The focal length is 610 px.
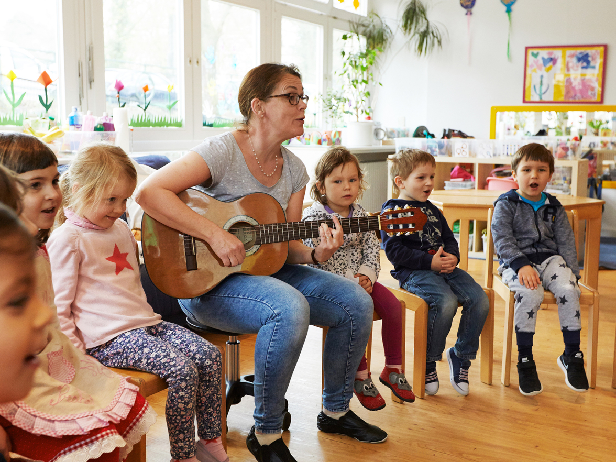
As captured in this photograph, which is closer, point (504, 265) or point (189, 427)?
point (189, 427)

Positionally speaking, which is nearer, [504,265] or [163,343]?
[163,343]

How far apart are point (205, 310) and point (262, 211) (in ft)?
1.09

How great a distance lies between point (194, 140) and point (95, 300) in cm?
303

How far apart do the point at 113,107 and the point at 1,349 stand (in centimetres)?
345

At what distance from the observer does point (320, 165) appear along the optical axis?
86.8 inches

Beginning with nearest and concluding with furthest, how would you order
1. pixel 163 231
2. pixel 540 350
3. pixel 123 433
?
pixel 123 433 < pixel 163 231 < pixel 540 350

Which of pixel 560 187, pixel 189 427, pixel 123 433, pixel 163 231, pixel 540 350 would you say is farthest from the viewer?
pixel 560 187

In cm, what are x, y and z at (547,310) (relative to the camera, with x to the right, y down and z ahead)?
(133, 44, 341)

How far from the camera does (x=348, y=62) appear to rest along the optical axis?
6.13 meters

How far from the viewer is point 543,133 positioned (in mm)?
5252

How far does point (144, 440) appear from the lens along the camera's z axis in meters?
1.36

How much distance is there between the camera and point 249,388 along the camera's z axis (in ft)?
6.56

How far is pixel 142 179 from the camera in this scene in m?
2.84

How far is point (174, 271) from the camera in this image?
1.71 m

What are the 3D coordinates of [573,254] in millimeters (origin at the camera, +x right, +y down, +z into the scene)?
(1059, 95, 2454)

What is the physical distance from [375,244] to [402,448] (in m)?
0.73

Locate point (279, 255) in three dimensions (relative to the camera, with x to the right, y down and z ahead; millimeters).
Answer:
(-85, 72, 1825)

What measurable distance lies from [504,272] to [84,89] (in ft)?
8.29

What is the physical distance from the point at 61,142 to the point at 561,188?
3.23 metres

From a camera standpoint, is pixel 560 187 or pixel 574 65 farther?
pixel 574 65

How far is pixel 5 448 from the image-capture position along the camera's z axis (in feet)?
3.48

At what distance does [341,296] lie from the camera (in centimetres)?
178
